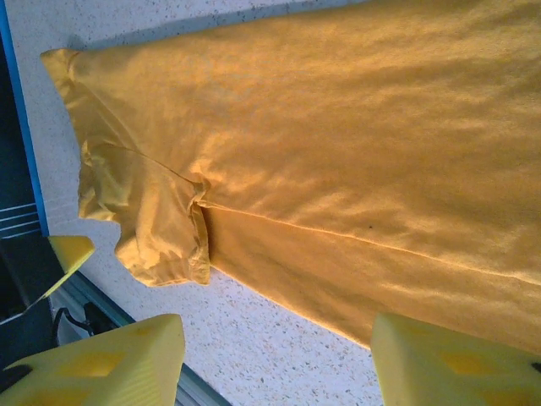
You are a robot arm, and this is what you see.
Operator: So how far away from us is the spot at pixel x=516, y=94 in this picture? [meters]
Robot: Roughly 0.141 meters from the viewpoint.
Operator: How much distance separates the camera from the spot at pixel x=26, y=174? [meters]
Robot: Approximately 0.612 meters.
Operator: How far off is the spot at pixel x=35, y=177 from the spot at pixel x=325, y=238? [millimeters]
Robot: The distance is about 596 millimeters.
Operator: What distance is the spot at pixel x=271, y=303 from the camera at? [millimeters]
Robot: Around 270 millimeters.
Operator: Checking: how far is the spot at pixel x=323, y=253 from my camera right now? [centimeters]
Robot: Estimated at 22.4 centimeters.
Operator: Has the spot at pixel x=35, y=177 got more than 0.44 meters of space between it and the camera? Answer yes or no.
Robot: Yes
